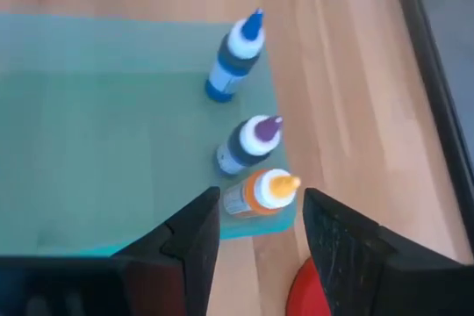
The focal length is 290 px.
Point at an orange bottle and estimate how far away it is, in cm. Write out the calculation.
Position in the image: (262, 194)
Edge pixels: (250, 176), (273, 213)
Size in the image = √((273 - 250)² + (213 - 176)²) = 44 px
True size ≈ 3.3 cm
Depth = focal length × true size / size in the image = 290 × 3.3 / 44 = 21.8 cm
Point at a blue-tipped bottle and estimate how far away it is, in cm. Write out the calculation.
Position in the image: (240, 47)
Edge pixels: (220, 47), (255, 62)
Size in the image = √((255 - 220)² + (62 - 47)²) = 38 px
True size ≈ 3.2 cm
Depth = focal length × true size / size in the image = 290 × 3.2 / 38 = 24.4 cm
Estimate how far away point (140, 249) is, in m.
0.060
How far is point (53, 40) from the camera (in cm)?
27.6
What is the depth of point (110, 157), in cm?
26.6
